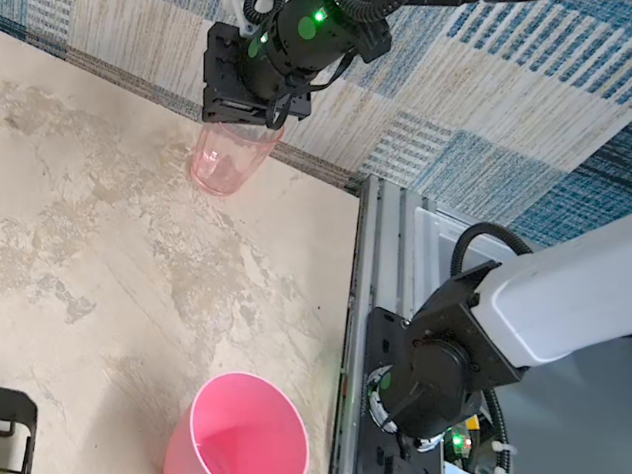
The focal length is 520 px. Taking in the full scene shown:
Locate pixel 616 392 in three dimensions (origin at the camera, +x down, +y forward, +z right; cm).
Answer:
(15.4, 69.5, 29.0)

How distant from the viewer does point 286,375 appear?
1.656 feet

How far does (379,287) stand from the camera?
0.633 meters

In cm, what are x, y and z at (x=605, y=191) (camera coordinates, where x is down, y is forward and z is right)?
(-4.8, 74.6, 30.1)

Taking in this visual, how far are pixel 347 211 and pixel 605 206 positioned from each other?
28.5 cm

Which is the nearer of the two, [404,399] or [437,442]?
[404,399]

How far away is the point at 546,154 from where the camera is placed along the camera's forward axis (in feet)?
2.355

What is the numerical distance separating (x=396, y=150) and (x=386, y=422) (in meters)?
0.341

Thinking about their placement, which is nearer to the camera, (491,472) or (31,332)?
(31,332)

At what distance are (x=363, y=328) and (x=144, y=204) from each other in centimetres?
25.8

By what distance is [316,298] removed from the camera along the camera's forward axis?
0.582m

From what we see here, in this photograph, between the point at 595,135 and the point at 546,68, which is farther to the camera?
the point at 595,135

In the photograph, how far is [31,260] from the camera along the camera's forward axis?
0.432 m

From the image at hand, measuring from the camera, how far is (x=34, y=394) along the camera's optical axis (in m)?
0.367

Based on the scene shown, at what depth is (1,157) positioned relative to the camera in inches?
18.92

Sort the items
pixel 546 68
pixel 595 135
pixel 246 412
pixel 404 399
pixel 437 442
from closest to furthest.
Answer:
pixel 246 412 < pixel 404 399 < pixel 437 442 < pixel 546 68 < pixel 595 135

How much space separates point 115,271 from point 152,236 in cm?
6.2

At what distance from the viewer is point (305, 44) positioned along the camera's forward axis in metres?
0.404

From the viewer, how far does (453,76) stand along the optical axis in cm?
66.1

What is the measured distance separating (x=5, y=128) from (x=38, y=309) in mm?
227

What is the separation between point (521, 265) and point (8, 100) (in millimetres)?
520

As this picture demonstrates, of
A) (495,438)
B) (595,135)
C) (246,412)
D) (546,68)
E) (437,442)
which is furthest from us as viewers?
(595,135)

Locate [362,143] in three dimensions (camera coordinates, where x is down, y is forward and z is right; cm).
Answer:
(-11.2, 72.5, 4.8)
